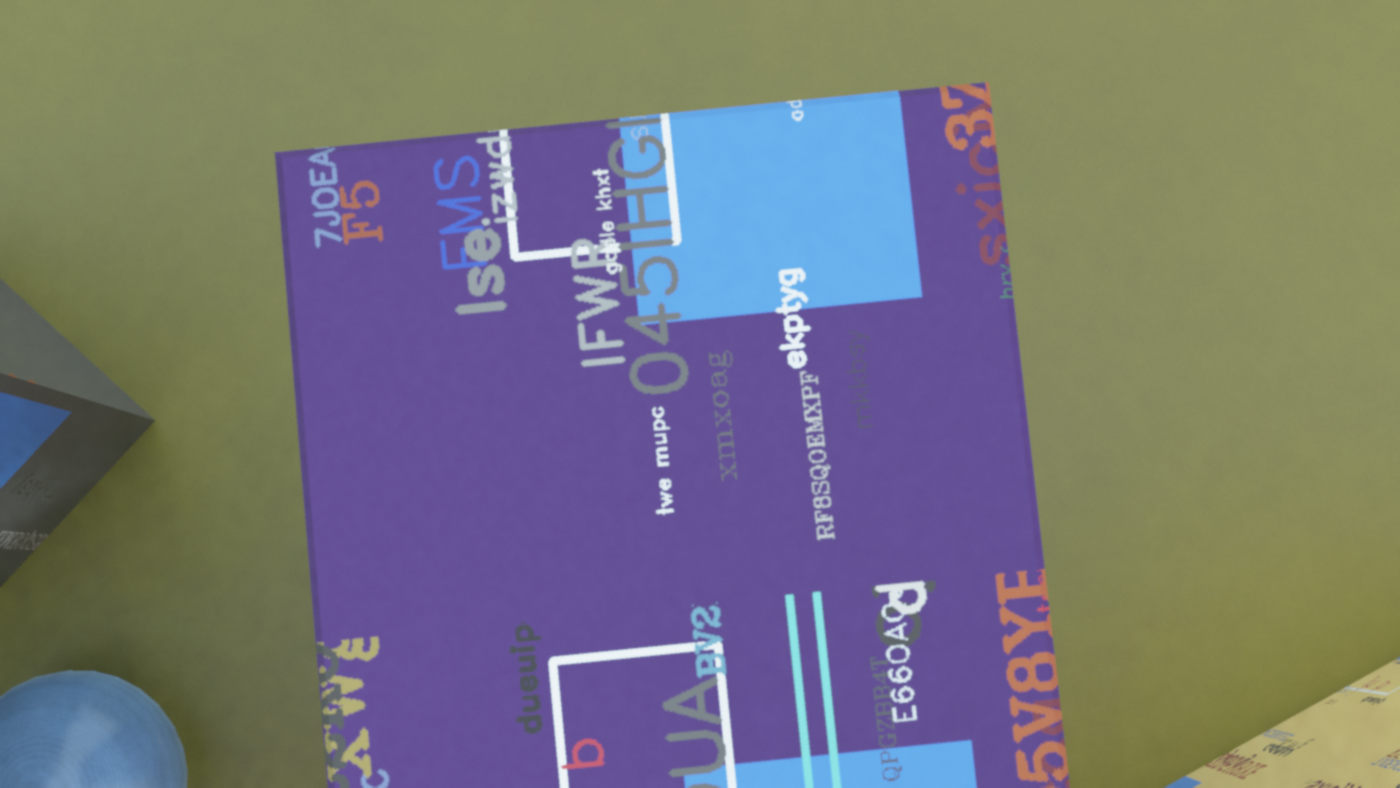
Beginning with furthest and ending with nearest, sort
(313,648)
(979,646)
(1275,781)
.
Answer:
(313,648), (1275,781), (979,646)

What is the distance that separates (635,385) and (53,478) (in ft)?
0.61

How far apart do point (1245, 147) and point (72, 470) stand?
21.7 cm

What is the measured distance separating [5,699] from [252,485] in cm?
5.8

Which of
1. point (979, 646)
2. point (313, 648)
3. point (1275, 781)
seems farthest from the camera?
point (313, 648)

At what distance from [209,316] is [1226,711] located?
0.20m

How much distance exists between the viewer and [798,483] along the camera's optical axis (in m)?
0.20

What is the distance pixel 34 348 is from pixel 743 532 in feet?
0.60

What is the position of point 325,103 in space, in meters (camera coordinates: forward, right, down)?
(0.387, -0.069, -0.053)

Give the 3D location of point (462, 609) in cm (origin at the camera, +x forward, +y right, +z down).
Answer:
(19.8, -2.2, 2.0)

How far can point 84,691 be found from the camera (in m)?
0.35

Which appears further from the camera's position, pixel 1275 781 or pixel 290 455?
pixel 290 455

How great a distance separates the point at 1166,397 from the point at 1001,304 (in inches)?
7.49

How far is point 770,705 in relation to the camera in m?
0.20

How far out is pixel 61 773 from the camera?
0.34 metres

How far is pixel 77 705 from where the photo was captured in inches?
13.60

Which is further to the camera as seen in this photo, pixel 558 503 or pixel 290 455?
pixel 290 455

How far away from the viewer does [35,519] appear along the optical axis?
1.194ft

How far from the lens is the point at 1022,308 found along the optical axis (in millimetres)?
384

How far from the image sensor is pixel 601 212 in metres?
0.20

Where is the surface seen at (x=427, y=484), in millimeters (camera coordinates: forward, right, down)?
(199, -26, 9)

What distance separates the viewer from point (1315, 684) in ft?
1.24
